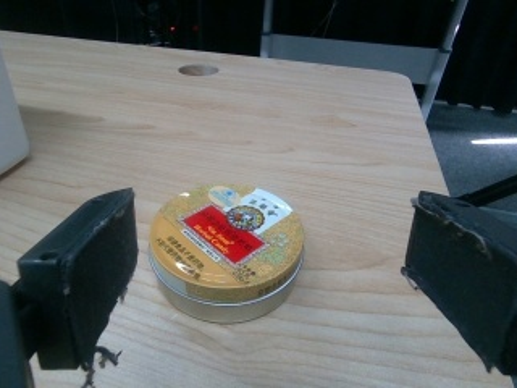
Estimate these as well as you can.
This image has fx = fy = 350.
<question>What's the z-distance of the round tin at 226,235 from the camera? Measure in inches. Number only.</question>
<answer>6.2</answer>
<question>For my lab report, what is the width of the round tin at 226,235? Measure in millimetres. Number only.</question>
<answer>65</answer>
